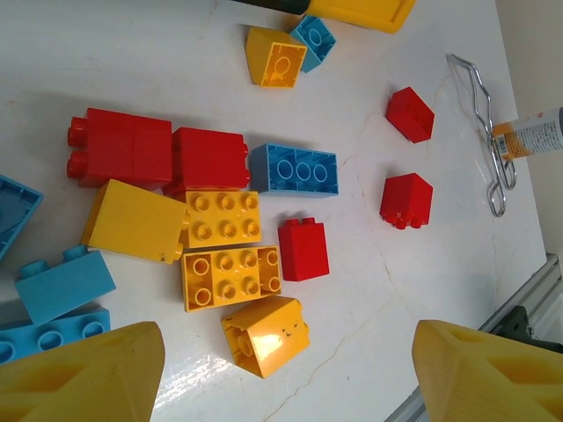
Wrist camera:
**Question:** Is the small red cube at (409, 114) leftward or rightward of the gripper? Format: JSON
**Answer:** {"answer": "right"}

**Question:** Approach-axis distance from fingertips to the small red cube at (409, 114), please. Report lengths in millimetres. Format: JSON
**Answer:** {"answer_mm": 268}

